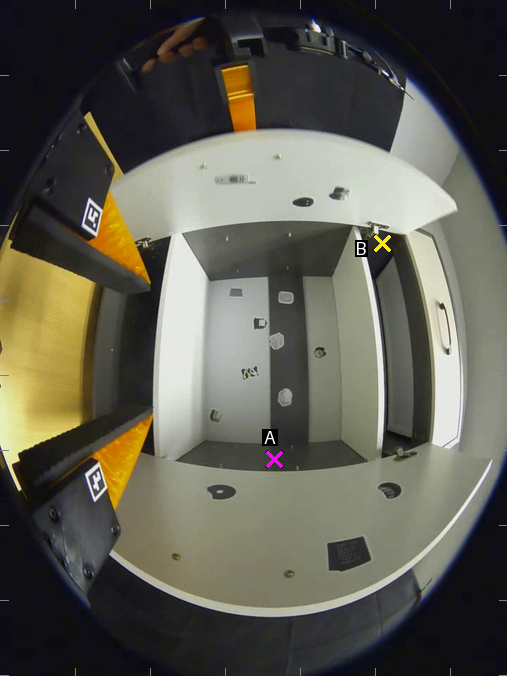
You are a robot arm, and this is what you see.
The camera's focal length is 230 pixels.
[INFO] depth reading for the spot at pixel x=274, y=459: 16 in
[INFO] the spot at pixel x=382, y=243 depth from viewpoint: 18 in
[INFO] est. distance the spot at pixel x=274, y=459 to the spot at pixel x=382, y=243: 23 in
